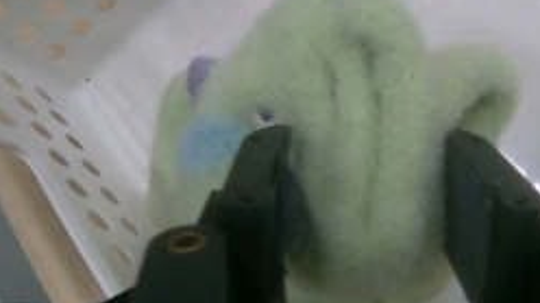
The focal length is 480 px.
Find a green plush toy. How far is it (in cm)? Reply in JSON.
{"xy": [347, 164], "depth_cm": 8.1}
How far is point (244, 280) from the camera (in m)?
0.067
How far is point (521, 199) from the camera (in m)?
0.066
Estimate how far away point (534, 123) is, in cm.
16.3
